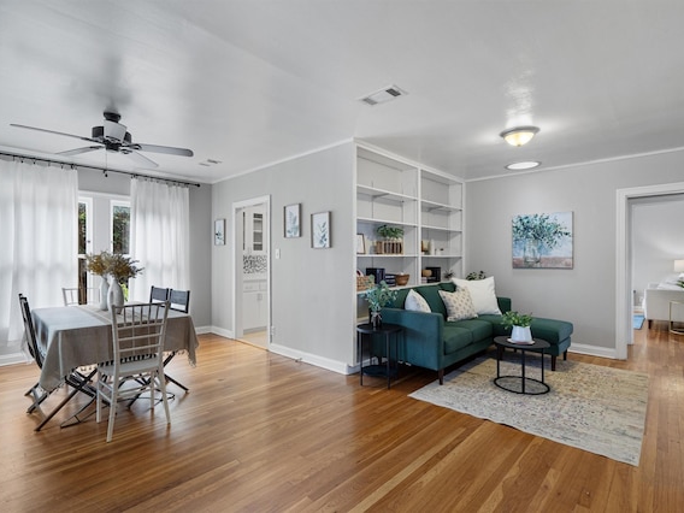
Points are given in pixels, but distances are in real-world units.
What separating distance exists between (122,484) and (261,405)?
1271 mm

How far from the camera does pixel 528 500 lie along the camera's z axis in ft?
6.58

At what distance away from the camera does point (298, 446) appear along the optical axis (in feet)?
8.60

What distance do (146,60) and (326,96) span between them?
1276 mm

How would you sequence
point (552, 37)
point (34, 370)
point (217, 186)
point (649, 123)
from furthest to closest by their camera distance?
point (217, 186)
point (34, 370)
point (649, 123)
point (552, 37)

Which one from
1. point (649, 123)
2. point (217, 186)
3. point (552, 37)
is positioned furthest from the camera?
point (217, 186)

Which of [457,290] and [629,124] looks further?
[457,290]

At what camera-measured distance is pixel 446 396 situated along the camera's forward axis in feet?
11.4

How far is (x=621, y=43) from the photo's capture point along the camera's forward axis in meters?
2.23

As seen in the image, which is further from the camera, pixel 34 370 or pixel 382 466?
pixel 34 370

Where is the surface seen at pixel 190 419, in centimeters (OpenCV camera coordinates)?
(-121, 131, 306)

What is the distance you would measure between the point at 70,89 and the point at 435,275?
4665mm

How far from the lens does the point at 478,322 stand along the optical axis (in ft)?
15.0

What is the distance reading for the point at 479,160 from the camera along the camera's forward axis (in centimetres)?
496

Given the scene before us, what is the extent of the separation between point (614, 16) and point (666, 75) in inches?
40.6

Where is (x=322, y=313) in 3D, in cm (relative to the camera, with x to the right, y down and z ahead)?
(-23, 68, 451)

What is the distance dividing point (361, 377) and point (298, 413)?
35.4 inches

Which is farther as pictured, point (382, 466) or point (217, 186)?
point (217, 186)

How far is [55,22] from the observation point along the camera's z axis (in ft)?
6.84

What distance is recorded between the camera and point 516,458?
242 cm

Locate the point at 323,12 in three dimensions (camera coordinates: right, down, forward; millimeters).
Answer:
(-96, -1266, 1964)

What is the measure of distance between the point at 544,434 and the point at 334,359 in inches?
89.1

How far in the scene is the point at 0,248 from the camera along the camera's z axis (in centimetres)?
448
